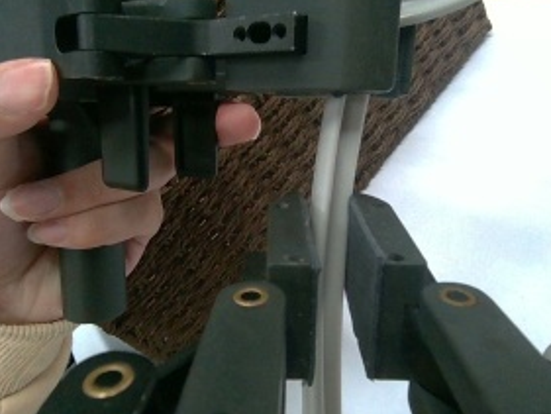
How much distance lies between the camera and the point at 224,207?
267 millimetres

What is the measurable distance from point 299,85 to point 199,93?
5.4cm

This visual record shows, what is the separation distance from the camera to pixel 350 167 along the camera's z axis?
0.277 feet

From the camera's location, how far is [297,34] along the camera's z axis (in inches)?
3.93

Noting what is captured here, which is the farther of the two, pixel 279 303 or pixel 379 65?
pixel 379 65

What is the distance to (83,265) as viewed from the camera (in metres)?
0.166

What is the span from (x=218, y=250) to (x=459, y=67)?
245mm

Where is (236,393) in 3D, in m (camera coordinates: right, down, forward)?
(-0.005, 0.022, 0.050)

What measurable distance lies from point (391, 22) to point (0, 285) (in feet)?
0.576

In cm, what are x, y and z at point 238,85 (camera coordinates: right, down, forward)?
(-1.0, -3.3, 11.5)

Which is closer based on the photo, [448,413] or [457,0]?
[448,413]

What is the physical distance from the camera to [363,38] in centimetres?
9.9

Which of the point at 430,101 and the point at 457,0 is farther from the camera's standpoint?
the point at 430,101

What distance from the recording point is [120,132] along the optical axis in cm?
13.2

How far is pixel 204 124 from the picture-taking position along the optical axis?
0.151 meters

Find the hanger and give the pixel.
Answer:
[332, 271]

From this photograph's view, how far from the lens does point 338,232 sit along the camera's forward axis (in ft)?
0.284

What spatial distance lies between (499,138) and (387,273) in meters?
0.256
